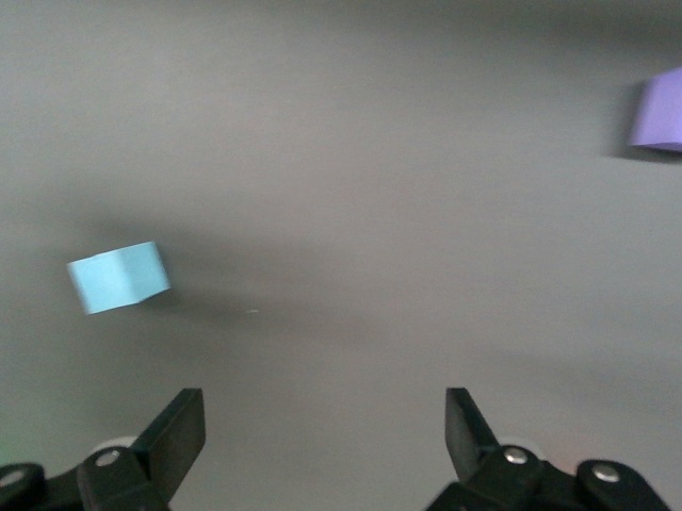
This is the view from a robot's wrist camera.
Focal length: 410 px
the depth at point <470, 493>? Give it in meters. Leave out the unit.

0.085

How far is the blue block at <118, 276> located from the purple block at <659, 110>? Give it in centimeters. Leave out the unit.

53.0

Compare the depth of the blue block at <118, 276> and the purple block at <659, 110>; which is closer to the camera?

purple block

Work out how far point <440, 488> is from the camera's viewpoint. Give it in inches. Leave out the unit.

19.0

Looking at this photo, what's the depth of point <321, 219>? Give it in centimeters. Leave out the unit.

43.9

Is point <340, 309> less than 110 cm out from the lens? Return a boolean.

true

